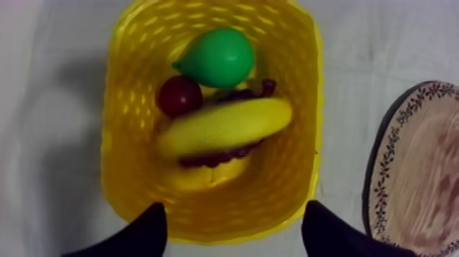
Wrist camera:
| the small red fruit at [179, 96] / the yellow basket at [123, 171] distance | 10.0 centimeters |
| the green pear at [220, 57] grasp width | 7.2 centimeters |
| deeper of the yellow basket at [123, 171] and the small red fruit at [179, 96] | the small red fruit |
